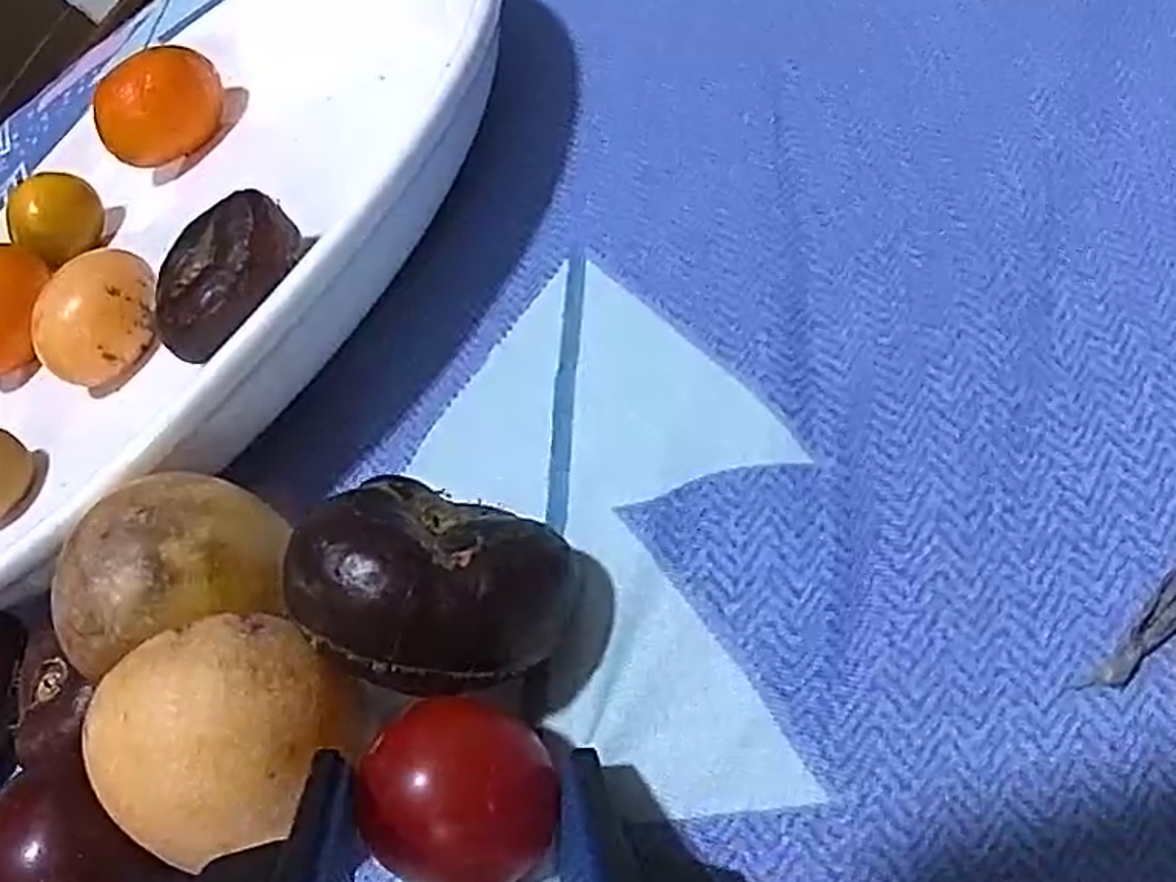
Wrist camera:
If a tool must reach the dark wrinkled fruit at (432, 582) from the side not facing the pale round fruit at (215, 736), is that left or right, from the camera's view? Right
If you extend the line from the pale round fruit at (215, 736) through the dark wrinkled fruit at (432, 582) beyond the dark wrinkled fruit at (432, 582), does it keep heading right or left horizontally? Right
